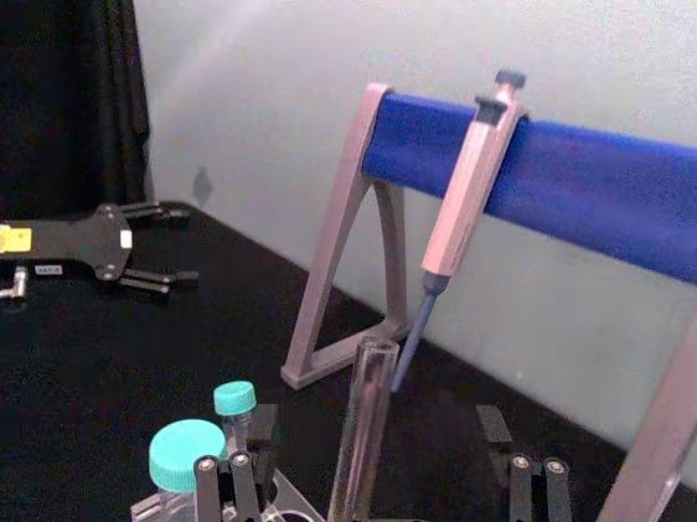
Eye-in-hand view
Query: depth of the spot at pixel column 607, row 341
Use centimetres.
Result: 41.6 centimetres.
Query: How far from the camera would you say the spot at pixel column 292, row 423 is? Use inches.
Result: 16.4 inches.
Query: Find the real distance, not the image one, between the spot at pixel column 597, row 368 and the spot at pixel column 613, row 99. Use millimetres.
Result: 227 millimetres.
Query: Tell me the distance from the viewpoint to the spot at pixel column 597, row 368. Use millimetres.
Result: 427 millimetres.
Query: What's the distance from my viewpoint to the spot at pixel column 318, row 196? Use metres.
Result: 0.648 metres.
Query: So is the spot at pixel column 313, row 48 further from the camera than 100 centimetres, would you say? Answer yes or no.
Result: No.
